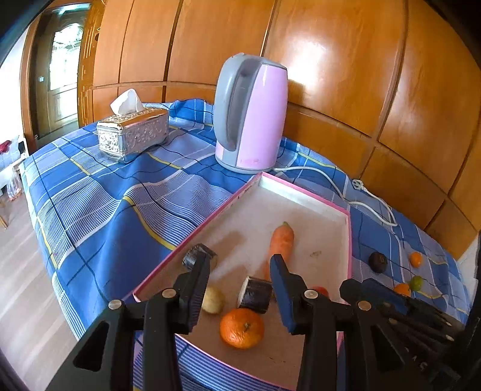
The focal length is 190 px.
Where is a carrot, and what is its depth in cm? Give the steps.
Pixel: (281, 244)
Edges: (268, 249), (291, 254)
Size in the image = √((291 − 268)² + (254 − 249)²) = 24 px
Physical size ≈ 2.8 cm
Depth = focal length × physical size ÷ size in the image = 190 × 2.8 ÷ 24 = 22.2 cm
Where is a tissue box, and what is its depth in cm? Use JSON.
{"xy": [124, 136], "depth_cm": 31.2}
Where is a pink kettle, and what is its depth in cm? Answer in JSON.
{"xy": [251, 93], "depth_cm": 27.9}
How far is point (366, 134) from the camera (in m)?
0.404
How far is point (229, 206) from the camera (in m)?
0.263
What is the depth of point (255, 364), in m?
0.123
